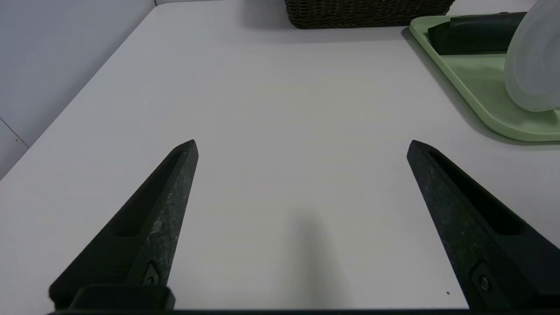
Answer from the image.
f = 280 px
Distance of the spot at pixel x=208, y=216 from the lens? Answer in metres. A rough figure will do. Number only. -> 0.21
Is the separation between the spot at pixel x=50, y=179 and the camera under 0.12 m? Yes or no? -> No
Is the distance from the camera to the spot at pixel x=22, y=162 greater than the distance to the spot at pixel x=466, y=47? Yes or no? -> No
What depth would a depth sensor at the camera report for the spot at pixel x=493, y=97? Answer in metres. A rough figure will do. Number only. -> 0.29
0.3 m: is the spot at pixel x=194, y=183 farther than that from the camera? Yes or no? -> No
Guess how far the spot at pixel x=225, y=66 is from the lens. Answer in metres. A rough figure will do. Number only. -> 0.36
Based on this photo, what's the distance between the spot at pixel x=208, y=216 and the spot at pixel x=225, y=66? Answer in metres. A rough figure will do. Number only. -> 0.22
